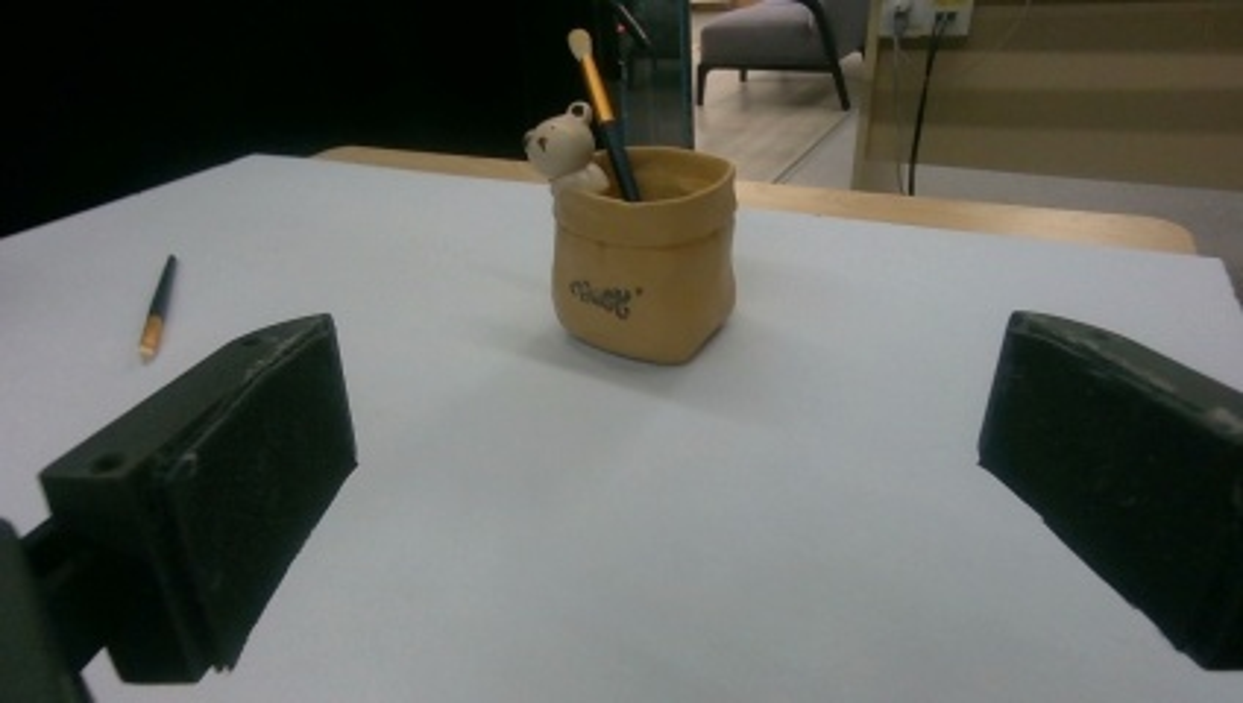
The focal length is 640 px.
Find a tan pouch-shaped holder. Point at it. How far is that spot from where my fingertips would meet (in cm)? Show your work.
Where the fingertips would meet: pixel (670, 400), depth ≈ 11.2 cm
Tan pouch-shaped holder: pixel (643, 253), depth ≈ 25.5 cm
Ahead = object depth - fingertip depth = 25.5 - 11.2 = 14.3 cm
Right of the fingertips ≈ 0.1 cm
Down from the fingertips ≈ -4.8 cm
Straight-line distance = √(ahead² + right² + down²) = √(14.3² + 0.1² + (-4.8)²) = 15.1 cm
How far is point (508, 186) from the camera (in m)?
0.52
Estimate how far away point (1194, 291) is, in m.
0.29
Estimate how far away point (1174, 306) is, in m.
0.28
